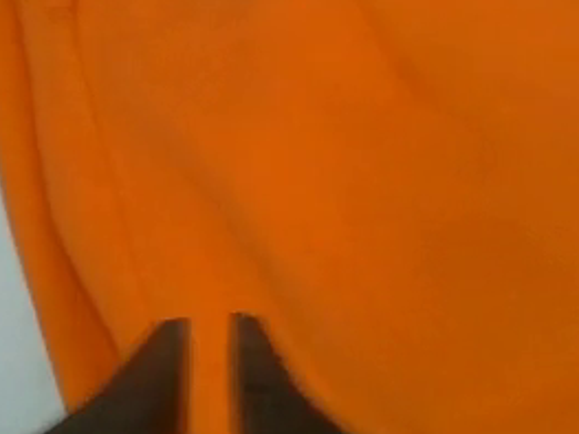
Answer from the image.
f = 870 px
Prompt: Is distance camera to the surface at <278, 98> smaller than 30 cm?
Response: no

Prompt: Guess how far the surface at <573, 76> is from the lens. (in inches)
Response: The camera is 13.3 in from the surface at <573, 76>.

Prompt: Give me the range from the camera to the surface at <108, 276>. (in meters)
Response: About 0.342 m from the camera.

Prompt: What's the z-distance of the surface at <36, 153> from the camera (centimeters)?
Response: The camera is 37.3 cm from the surface at <36, 153>.

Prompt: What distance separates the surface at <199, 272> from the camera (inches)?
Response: About 13.2 in.

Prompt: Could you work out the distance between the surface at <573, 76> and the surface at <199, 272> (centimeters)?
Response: Best guess: 16.1 cm.

